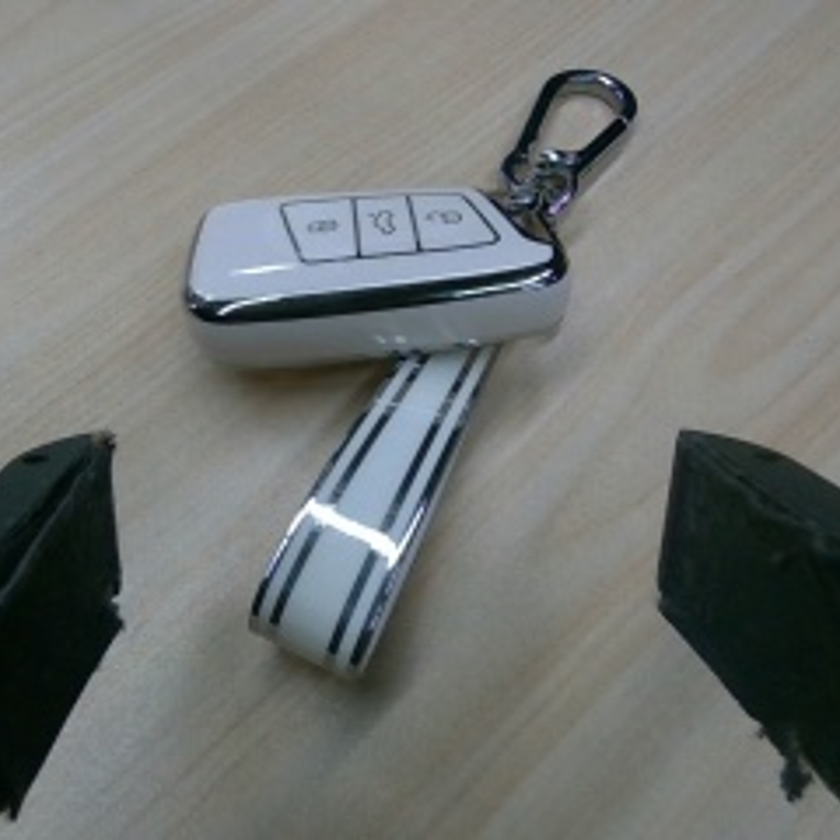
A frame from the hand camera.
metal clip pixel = (572, 124)
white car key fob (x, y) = (369, 274)
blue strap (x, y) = No blue strap in this image.
